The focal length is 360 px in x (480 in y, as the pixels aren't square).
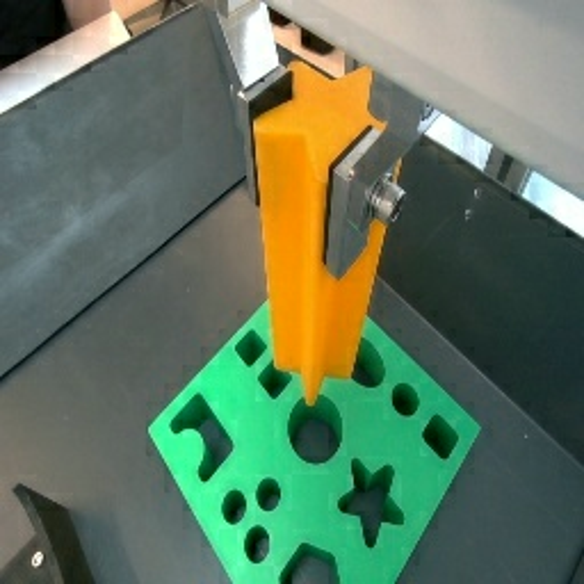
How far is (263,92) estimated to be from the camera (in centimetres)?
12.6

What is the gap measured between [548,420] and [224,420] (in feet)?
1.093

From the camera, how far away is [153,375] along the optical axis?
0.434 meters

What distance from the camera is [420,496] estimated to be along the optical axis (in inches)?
12.14

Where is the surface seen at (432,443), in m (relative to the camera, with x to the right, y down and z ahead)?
(0.154, 0.120, 0.371)

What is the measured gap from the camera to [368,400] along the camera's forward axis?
35.1 centimetres

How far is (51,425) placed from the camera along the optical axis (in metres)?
0.413

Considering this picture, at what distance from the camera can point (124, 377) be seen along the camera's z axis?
0.435 meters

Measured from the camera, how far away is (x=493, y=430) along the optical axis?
378 mm

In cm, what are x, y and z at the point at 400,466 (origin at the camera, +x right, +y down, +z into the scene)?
(10.4, 11.9, 32.1)

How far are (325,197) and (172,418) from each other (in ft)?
0.957

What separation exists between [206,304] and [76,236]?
0.618 feet

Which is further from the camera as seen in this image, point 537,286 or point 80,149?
point 80,149

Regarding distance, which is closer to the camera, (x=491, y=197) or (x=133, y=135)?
(x=491, y=197)

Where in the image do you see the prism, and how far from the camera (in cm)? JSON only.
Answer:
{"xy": [372, 491], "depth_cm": 35.4}

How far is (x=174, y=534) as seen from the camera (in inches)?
13.90

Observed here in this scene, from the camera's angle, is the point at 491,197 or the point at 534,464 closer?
the point at 491,197
